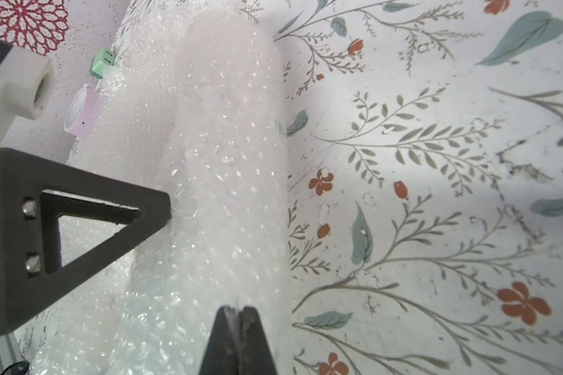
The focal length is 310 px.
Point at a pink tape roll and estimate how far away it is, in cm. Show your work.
Location: (81, 116)
Edges: (74, 135), (91, 88)
Size in the image = sqrt((91 - 74)**2 + (135 - 88)**2) = 50 px
Real size ~ 8.2 cm
Depth = focal length * real size / size in the image = 310 * 8.2 / 50 = 50.8 cm
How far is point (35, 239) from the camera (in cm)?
12.1
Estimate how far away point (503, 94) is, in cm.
15.1
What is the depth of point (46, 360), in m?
0.22
